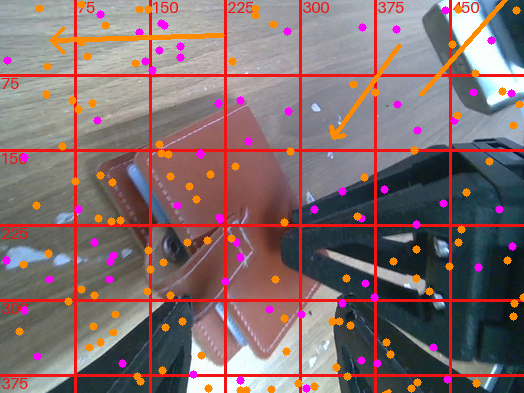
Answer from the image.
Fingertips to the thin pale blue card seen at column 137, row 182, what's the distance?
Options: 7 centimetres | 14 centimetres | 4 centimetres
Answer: 7 centimetres
